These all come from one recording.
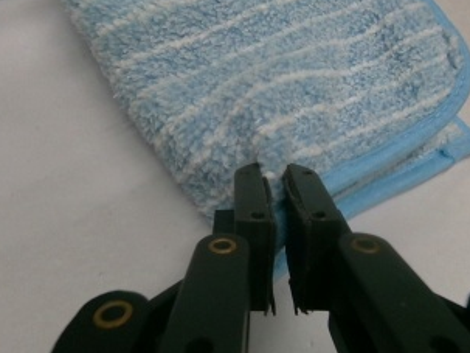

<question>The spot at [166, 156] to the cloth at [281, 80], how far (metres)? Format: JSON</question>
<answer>{"answer_m": 0.041}</answer>
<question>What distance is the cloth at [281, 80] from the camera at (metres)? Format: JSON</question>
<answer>{"answer_m": 0.100}</answer>
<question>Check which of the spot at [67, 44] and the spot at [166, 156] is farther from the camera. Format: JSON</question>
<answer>{"answer": "spot at [67, 44]"}</answer>
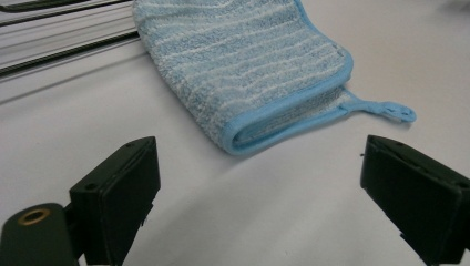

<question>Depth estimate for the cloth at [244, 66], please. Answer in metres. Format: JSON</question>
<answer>{"answer_m": 0.173}</answer>
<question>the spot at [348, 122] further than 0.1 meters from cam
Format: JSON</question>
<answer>{"answer": true}</answer>
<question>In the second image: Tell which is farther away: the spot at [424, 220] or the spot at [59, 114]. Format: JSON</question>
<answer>{"answer": "spot at [59, 114]"}</answer>
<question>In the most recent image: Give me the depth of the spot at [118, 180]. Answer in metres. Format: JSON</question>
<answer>{"answer_m": 0.066}</answer>
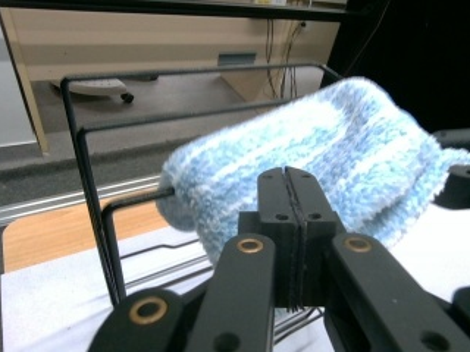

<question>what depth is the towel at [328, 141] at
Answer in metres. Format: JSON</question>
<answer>{"answer_m": 0.148}</answer>
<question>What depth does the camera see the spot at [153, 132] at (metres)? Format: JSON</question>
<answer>{"answer_m": 1.629}</answer>
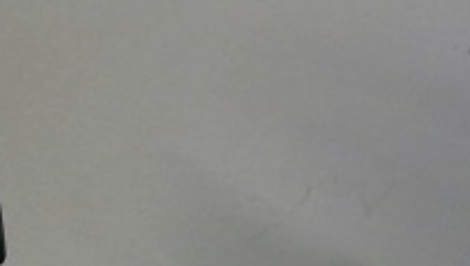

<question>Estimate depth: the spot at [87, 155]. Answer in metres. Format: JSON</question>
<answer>{"answer_m": 0.184}</answer>
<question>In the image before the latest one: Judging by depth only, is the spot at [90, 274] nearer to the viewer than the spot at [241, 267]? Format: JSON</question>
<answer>{"answer": false}</answer>
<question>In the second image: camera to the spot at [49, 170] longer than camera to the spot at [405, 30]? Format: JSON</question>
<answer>{"answer": false}</answer>
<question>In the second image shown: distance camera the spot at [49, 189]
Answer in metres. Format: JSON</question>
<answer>{"answer_m": 0.123}</answer>
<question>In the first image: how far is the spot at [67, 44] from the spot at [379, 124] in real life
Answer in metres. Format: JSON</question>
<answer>{"answer_m": 0.121}</answer>
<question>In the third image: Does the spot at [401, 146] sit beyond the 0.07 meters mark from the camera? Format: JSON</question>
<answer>{"answer": true}</answer>
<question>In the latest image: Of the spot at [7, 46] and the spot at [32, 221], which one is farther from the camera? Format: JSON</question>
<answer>{"answer": "spot at [7, 46]"}</answer>
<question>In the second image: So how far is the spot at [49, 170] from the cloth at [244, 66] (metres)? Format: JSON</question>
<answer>{"answer_m": 0.135}</answer>
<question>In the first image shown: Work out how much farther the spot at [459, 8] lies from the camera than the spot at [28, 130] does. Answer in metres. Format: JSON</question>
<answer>{"answer_m": 0.078}</answer>
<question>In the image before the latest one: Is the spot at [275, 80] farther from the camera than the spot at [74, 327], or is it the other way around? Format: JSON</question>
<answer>{"answer": "spot at [275, 80]"}</answer>
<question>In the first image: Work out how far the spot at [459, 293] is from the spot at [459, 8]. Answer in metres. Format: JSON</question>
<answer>{"answer_m": 0.168}</answer>
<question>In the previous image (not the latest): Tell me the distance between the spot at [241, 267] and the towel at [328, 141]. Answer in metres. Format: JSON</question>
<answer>{"answer_m": 0.103}</answer>
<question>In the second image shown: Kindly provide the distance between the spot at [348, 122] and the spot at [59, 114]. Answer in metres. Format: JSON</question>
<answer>{"answer_m": 0.200}</answer>
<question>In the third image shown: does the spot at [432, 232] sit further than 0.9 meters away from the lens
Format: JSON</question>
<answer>{"answer": false}</answer>
